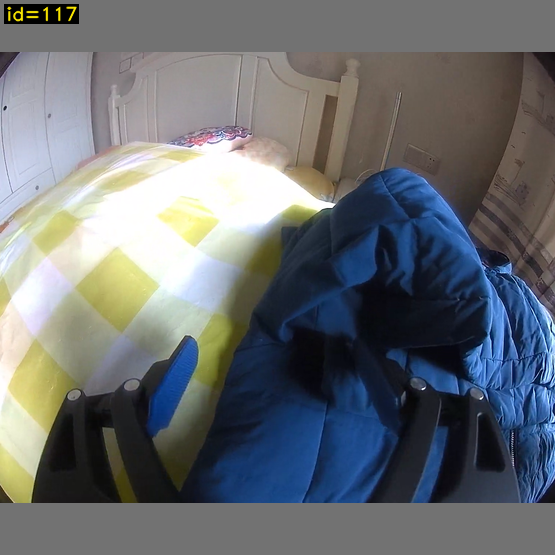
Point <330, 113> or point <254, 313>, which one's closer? Point <254, 313>.
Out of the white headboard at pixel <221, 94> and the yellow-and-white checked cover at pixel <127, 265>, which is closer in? The yellow-and-white checked cover.
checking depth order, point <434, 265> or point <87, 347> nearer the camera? Point <434, 265>.
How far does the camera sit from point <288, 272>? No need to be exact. 14cm.
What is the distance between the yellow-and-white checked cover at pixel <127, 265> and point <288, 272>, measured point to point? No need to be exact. 14cm.
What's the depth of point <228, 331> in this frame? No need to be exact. 16cm.
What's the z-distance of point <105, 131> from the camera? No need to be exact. 109cm.
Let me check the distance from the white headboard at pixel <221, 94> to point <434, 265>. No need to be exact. 115cm.
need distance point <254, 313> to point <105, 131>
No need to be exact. 198cm.
